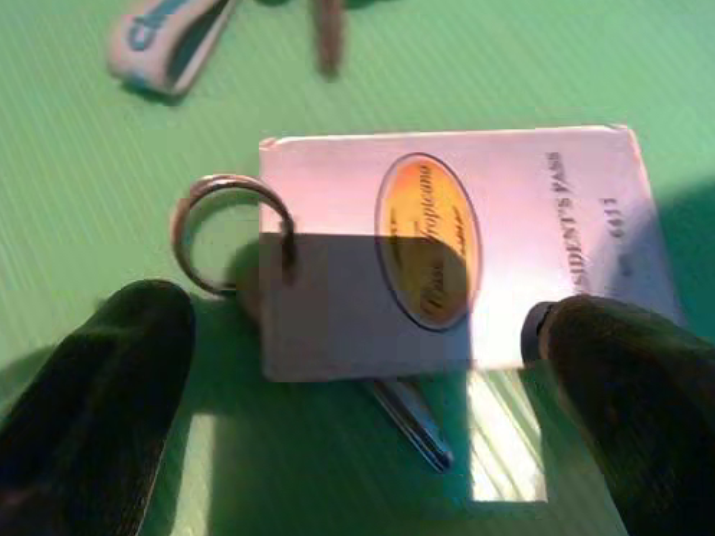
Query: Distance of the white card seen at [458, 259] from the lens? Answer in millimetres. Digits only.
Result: 112
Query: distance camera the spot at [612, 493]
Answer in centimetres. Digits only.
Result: 8.2
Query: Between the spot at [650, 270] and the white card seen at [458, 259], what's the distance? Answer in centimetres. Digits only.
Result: 3.7
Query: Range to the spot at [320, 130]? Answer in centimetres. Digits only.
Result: 12.4
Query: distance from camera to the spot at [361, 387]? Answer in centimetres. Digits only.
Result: 10.9
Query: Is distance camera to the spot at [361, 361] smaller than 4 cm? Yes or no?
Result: no
